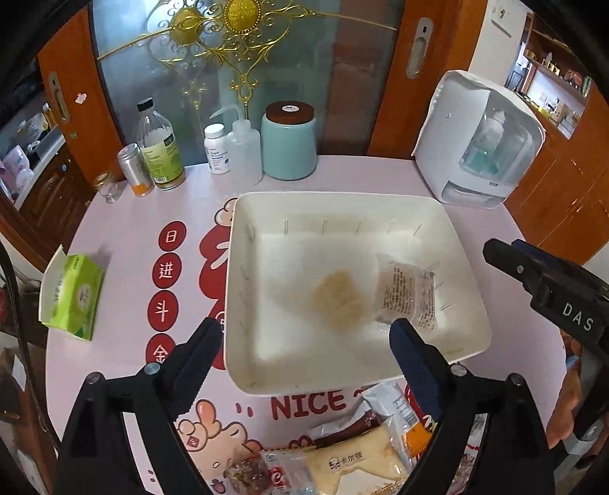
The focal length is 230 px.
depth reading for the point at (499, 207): 47.9 centimeters
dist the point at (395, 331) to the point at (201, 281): 28.6 centimeters
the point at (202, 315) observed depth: 29.0 centimeters
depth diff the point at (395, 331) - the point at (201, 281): -21.3 centimeters
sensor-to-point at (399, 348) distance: 9.6 centimeters
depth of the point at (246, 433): 21.6 centimeters
